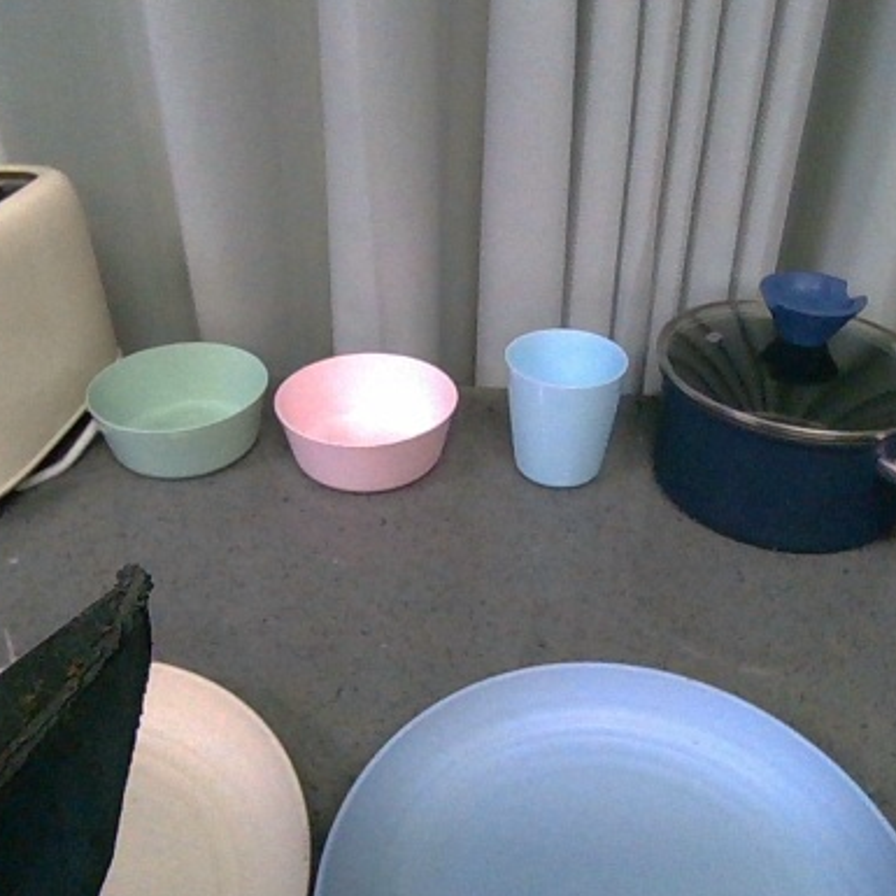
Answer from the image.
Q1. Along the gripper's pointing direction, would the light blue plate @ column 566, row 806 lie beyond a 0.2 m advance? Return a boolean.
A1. false

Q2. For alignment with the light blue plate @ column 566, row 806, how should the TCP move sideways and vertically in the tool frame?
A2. right 0.040 m, down 0.268 m

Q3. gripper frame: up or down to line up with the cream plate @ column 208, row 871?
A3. down

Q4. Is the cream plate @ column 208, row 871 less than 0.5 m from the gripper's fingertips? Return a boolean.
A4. true

